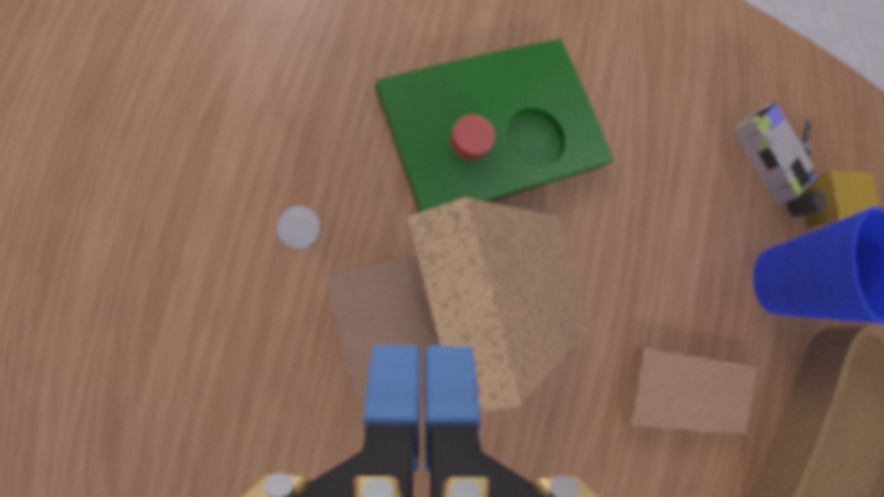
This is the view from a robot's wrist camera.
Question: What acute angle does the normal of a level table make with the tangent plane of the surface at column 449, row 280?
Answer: 55 deg

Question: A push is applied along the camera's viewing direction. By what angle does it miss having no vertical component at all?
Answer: 77 deg

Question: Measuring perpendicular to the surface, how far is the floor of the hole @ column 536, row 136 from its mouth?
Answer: 0.4 inches

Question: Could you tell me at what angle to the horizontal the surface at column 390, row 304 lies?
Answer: 0 deg

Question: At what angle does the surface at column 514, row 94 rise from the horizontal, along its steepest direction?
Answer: 0 deg

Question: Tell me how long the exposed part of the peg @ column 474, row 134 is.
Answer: 0.5 inches

